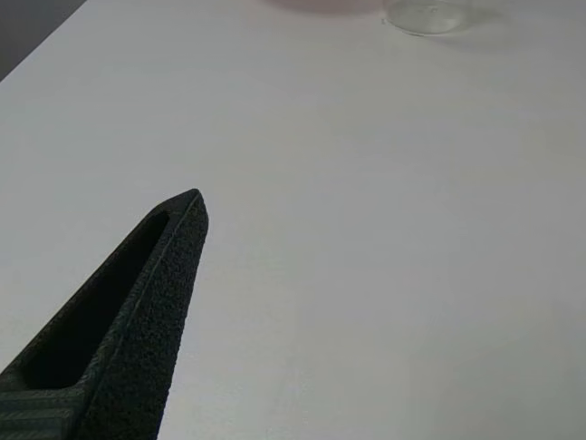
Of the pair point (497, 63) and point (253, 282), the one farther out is point (497, 63).
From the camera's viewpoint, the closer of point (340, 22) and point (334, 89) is point (334, 89).
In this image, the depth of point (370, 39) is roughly 17.9 inches.
